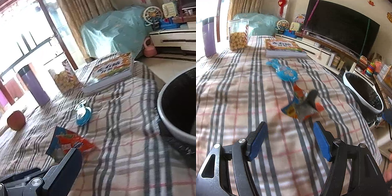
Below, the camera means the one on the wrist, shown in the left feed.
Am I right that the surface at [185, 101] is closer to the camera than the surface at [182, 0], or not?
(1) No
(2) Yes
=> 2
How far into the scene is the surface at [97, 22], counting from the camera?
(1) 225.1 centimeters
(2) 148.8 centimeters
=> 1
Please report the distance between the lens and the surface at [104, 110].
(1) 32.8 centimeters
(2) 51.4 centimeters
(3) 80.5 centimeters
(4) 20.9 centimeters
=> 1
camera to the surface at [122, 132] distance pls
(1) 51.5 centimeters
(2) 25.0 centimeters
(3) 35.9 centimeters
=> 2
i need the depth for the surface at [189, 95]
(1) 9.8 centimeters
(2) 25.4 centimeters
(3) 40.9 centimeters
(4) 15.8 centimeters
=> 2
